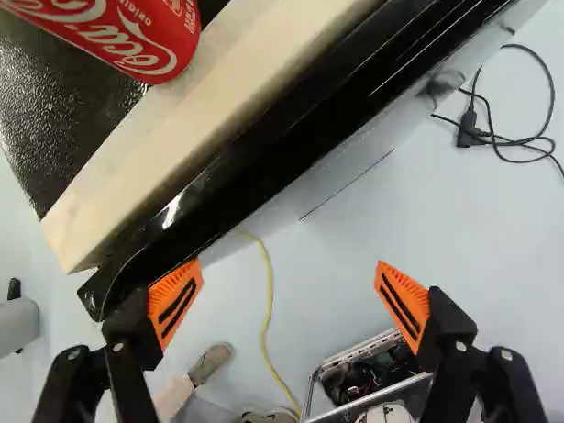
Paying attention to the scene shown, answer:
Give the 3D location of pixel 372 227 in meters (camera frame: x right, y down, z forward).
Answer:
(0.363, 0.064, 0.863)

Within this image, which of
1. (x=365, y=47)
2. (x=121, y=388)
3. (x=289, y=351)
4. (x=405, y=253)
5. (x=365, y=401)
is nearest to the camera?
(x=121, y=388)

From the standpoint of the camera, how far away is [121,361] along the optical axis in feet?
0.32

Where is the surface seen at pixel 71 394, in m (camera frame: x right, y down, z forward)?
(-0.085, 0.074, 0.083)

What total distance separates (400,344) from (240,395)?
824 mm

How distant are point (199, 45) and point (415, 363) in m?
1.00

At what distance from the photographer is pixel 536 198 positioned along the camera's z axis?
2.375ft

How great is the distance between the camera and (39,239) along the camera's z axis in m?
1.33

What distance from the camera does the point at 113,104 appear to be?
0.16 meters

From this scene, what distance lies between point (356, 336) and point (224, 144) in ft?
3.33

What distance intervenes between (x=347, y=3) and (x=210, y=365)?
1250 millimetres

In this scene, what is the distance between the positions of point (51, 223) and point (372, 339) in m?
0.99

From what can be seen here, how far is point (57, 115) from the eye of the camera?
0.602ft

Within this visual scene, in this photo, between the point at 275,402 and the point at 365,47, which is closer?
the point at 365,47

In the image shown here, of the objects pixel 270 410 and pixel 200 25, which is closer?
pixel 200 25

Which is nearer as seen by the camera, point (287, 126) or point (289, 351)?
point (287, 126)

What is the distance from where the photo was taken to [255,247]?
0.98 metres

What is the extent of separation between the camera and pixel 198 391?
3.682 feet

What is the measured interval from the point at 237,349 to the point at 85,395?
111.7cm

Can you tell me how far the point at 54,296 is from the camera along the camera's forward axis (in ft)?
4.42

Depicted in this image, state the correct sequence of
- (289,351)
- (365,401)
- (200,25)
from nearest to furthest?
(200,25)
(365,401)
(289,351)

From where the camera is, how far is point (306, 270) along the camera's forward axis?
3.067ft

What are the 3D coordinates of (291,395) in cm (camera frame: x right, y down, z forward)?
(4.3, 86.2, 98.7)
